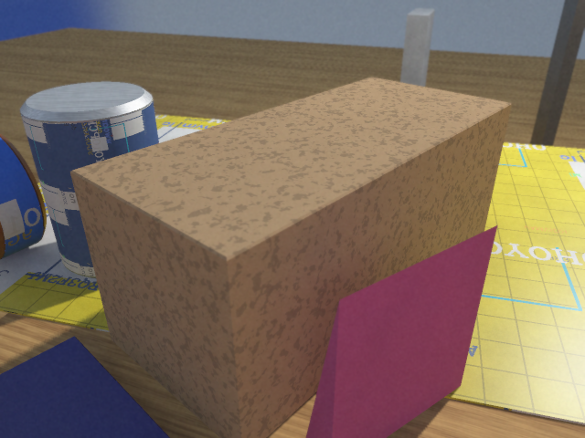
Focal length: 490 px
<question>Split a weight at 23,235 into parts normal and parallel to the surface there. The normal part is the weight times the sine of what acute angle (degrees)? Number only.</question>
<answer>26</answer>
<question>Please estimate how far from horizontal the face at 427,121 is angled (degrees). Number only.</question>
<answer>0</answer>
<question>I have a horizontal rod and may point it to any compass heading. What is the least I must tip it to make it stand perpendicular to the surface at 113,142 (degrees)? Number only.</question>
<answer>0</answer>
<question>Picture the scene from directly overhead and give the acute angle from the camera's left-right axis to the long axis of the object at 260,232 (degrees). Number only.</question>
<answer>48</answer>
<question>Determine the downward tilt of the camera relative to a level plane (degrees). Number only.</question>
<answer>29</answer>
